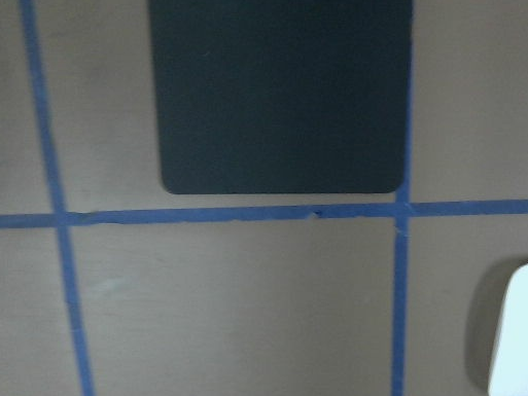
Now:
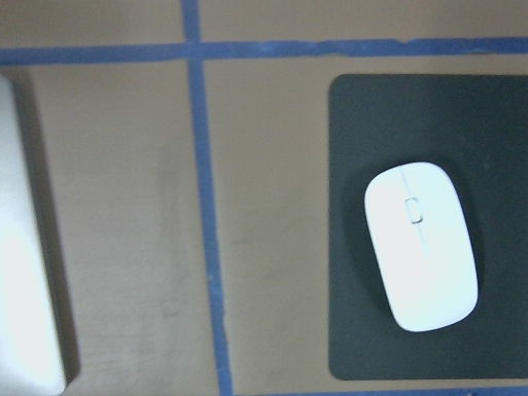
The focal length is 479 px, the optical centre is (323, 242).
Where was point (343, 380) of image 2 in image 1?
[177, 194]
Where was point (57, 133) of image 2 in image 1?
out of view
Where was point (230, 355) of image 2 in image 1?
[59, 164]
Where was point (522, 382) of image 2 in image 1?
[368, 198]
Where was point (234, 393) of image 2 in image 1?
[67, 211]
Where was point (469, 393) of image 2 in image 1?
[312, 211]
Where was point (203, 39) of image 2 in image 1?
out of view
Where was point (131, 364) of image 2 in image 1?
out of view
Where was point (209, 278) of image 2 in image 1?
[30, 76]
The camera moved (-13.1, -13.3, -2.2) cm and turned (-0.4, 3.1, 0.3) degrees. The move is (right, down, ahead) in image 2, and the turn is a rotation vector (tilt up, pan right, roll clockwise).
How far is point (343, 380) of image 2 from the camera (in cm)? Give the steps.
Match in image 1: (177, 194)
Lens distortion: small
With the camera's turn undone = (177, 194) rotated by (0.4, -3.1, -0.3) degrees = (148, 191)
Parallax in x = 148 - 343 = -195 px
Pixels from centre = 148 - 323 = -175 px
Depth = (focal length · move right - pixels from centre · move ahead) / parallax = (479 · (-13.1) - (-175) · (-2.2)) / (-195) = (-6274.9 - 385) / (-195) = -6659.9 / (-195) = 34.2 cm
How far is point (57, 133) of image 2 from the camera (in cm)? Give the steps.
Match in image 1: out of view, so can't triangulate
Depth by eye ≈ 29.2 cm
